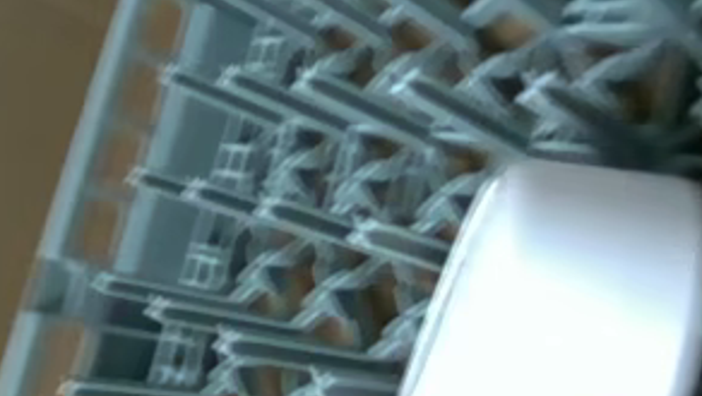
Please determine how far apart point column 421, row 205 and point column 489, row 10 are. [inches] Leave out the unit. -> 3.6
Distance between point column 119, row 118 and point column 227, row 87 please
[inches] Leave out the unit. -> 2.5
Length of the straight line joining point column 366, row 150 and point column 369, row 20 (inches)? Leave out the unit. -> 2.6
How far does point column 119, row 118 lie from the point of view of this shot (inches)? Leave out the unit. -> 16.8
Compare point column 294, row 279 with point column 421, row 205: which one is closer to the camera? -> point column 421, row 205
